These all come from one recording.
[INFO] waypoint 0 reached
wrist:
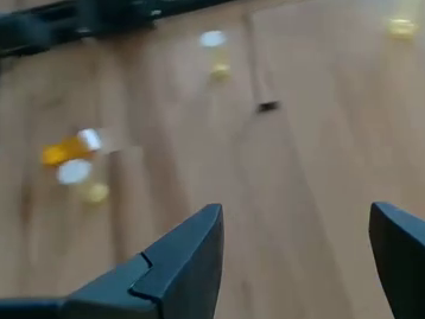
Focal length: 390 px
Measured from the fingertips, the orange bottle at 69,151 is 43.0 centimetres away.
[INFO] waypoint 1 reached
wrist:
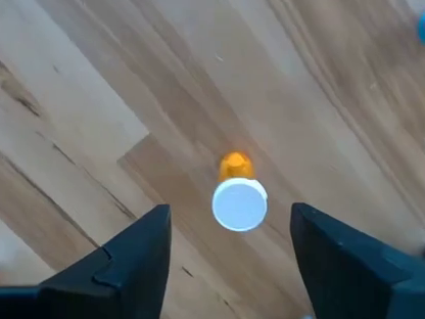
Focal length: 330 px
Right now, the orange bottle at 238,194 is 4.8 centimetres from the gripper tips.
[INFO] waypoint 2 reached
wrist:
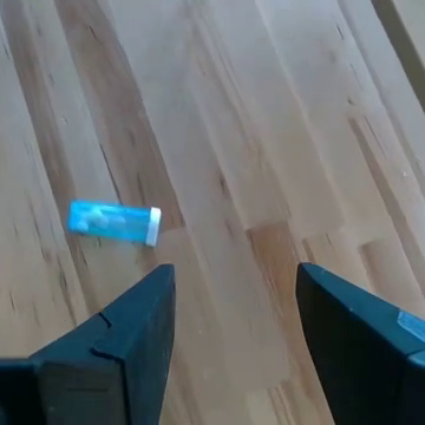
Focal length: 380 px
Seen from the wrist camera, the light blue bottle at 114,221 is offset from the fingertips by 7.6 centimetres to the left.
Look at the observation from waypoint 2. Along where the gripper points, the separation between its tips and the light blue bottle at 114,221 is 15.8 centimetres.
